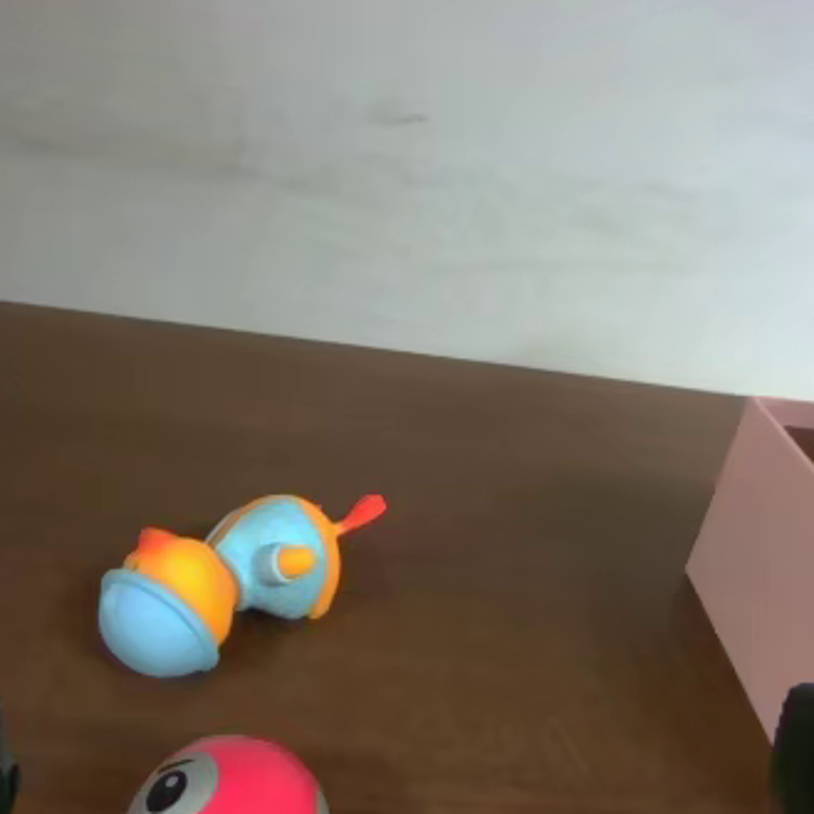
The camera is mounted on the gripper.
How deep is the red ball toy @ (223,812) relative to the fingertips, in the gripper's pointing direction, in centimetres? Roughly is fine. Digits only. 8
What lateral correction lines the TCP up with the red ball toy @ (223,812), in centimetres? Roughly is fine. left: 5
